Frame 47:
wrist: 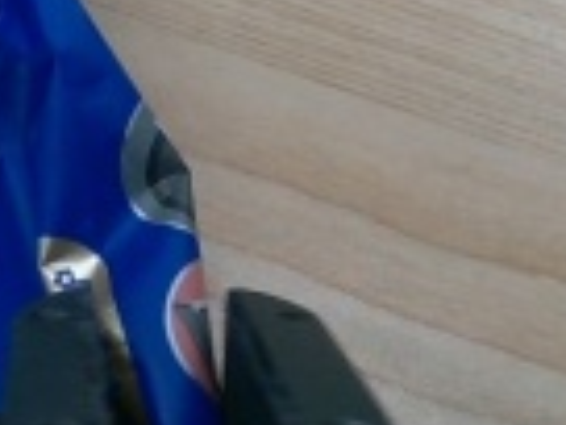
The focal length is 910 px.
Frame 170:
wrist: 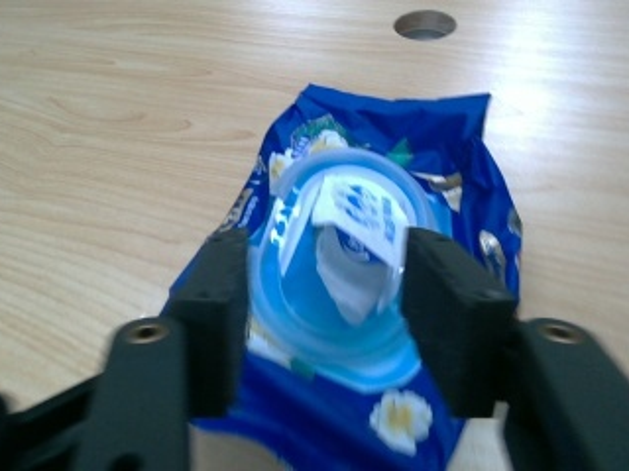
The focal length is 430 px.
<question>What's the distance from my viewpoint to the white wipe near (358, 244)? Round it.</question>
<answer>15 centimeters from the camera.</answer>
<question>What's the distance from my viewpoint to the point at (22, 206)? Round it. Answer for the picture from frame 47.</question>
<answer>It's roughly 11 centimeters from the lens.</answer>
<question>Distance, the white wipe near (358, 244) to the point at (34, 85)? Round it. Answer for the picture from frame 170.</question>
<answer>Around 35 centimeters, point to point.</answer>
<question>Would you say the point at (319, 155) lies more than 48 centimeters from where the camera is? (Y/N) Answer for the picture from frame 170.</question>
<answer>N</answer>
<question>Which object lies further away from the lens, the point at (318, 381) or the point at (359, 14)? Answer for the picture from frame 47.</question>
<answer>The point at (359, 14) lies farther out.</answer>
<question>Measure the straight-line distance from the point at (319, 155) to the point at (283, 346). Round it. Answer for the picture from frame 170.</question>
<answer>The distance is about 9 centimeters.</answer>
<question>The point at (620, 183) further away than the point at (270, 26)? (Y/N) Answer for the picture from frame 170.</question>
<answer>N</answer>
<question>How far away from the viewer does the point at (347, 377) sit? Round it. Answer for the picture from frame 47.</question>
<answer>It's roughly 8 centimeters from the lens.</answer>
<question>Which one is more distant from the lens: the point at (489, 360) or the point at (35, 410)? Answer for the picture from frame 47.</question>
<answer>The farther one is the point at (489, 360).</answer>
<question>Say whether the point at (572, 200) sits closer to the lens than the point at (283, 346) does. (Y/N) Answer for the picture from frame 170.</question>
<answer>N</answer>
